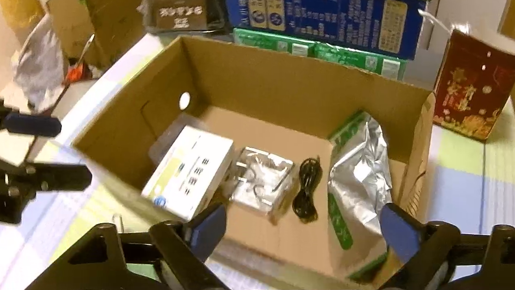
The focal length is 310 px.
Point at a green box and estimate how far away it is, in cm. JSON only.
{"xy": [389, 67], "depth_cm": 39.5}
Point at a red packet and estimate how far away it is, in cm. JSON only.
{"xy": [477, 76], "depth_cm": 32.7}
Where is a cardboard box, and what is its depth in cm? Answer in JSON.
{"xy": [343, 15], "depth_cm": 36.9}
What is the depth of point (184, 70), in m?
0.406
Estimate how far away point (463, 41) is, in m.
0.310
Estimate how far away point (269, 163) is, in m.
0.363
